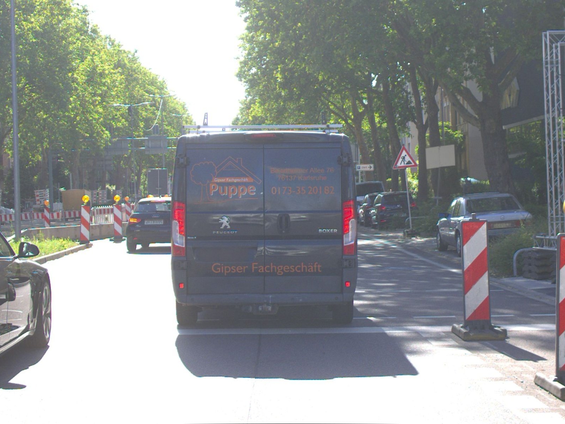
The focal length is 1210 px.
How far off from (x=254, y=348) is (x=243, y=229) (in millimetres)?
1446

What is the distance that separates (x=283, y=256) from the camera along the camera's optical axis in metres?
12.6

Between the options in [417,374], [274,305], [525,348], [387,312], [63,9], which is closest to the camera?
[417,374]

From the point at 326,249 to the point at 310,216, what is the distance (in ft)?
1.25

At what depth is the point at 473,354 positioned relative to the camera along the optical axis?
1121 cm

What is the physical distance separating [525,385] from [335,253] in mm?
3657

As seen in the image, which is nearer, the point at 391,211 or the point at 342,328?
the point at 342,328

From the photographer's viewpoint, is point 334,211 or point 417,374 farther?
point 334,211

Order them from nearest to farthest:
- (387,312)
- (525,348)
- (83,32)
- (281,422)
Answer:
(281,422), (525,348), (387,312), (83,32)

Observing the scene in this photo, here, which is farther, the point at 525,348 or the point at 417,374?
the point at 525,348

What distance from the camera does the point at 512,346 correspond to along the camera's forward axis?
11.9 m

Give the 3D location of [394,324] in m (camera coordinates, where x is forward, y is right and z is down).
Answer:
(13.73, 1.27, 1.27)

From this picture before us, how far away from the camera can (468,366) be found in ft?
34.2

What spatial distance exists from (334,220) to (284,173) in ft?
2.36

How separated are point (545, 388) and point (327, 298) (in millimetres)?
3706

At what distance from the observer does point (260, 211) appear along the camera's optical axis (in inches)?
495

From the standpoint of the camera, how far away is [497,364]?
34.8 feet

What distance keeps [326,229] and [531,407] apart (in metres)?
4.43

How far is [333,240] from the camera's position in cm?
1267

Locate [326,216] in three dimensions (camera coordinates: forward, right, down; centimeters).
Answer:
(1262, 46, 5)

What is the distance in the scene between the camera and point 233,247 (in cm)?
1266

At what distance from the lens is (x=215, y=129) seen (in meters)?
13.7

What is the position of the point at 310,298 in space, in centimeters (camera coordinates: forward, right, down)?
(1255, 29, 89)
